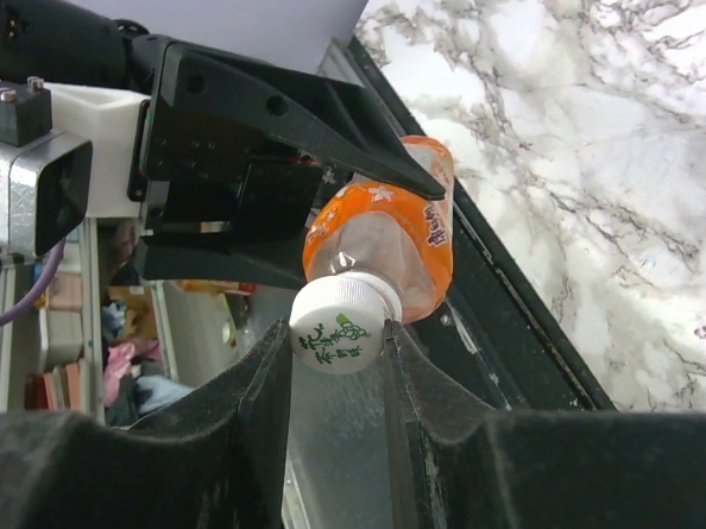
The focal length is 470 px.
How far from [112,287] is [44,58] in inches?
90.59

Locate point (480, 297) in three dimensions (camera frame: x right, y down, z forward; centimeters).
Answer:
(13.0, 3.4, 47.0)

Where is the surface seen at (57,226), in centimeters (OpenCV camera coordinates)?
(-11.9, -1.5, 18.8)

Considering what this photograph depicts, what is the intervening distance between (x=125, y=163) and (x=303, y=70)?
605 mm

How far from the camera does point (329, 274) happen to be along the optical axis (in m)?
0.177

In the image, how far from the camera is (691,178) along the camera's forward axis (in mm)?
321

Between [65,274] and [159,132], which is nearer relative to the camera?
[159,132]

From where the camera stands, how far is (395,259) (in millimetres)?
176

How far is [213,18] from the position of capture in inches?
25.11

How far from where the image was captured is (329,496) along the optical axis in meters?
0.671

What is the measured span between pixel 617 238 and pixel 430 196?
0.775 feet

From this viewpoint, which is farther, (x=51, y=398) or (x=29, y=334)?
(x=29, y=334)

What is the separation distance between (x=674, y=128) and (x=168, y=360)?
6.798 feet

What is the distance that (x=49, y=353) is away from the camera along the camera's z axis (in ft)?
6.403

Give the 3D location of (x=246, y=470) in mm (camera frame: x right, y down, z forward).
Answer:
(-16, 31, 69)

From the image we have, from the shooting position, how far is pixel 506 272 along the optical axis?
0.450m

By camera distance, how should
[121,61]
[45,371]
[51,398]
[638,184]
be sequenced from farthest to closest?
[45,371] > [51,398] > [638,184] > [121,61]

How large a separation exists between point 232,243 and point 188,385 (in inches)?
79.37

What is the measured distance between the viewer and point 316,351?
139 millimetres

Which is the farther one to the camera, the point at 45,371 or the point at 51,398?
the point at 45,371

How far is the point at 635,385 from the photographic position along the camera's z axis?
0.345 m

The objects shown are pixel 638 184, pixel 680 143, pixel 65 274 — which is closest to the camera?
pixel 680 143

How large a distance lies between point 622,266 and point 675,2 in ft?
0.645
